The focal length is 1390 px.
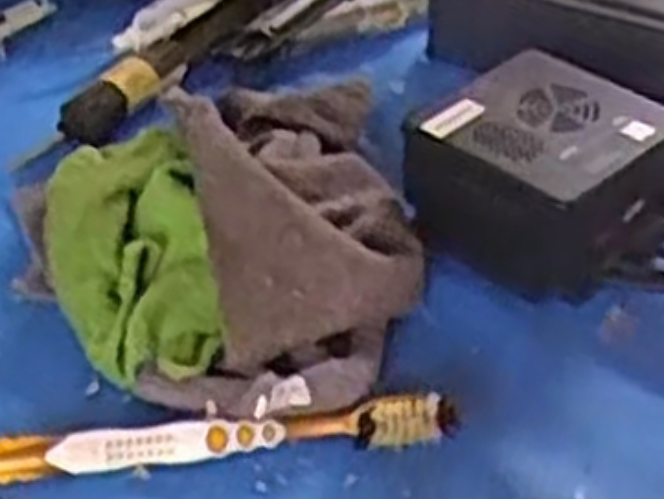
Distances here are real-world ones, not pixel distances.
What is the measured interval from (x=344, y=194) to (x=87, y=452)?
12.6 centimetres

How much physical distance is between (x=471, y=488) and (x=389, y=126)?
0.620 ft

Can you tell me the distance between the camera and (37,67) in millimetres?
616

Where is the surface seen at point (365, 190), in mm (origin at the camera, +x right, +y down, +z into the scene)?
(12, -21, 501)

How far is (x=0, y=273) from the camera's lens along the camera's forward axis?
1.693 ft

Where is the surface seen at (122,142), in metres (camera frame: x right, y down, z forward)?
(-0.084, -0.043, 0.557)

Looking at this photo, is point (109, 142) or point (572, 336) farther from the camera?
point (109, 142)

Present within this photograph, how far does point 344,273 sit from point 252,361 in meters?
0.042

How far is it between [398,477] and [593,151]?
0.134m

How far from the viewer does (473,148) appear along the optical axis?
481 millimetres

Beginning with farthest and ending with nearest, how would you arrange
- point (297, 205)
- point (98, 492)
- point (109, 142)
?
point (109, 142)
point (297, 205)
point (98, 492)

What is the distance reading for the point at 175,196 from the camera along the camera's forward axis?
49.5cm

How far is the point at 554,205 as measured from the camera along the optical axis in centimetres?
47.1

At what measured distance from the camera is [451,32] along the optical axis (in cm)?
60.3

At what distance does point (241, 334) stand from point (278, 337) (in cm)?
1.2

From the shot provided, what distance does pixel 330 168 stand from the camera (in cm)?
49.9

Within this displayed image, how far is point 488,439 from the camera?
1.449 ft

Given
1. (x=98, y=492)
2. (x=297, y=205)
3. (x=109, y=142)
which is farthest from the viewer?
(x=109, y=142)

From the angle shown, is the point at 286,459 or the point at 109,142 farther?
the point at 109,142

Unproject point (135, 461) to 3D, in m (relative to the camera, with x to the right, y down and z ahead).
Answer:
(-0.061, 0.065, 0.438)

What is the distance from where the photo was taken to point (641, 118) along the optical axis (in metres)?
0.493

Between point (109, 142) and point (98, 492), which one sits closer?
point (98, 492)

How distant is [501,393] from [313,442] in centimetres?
6.4
